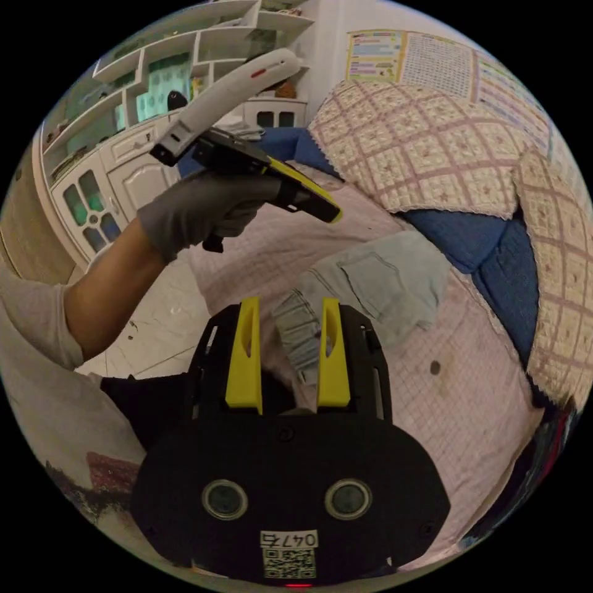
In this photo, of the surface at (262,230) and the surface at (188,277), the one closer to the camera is the surface at (262,230).
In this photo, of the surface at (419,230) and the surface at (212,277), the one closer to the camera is the surface at (212,277).
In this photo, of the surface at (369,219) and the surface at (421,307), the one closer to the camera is the surface at (421,307).
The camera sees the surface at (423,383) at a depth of 0.21 m.
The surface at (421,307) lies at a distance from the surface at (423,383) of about 0.17 m.
